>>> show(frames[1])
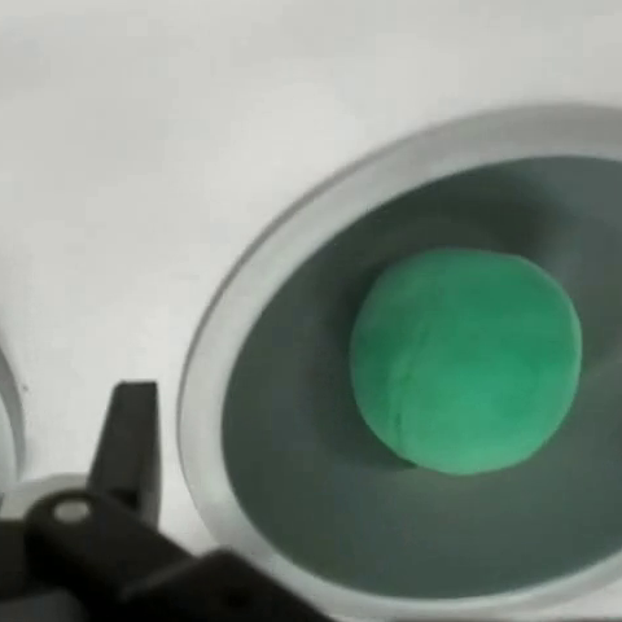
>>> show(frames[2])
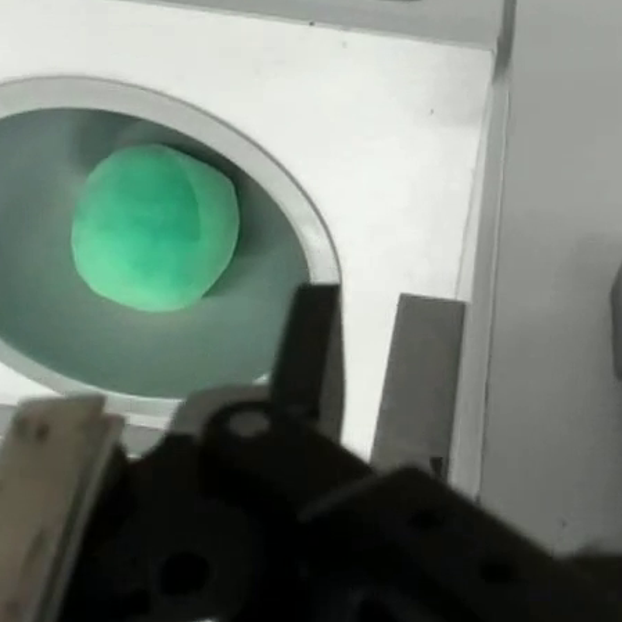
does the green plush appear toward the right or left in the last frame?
Left

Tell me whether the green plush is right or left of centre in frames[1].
Right

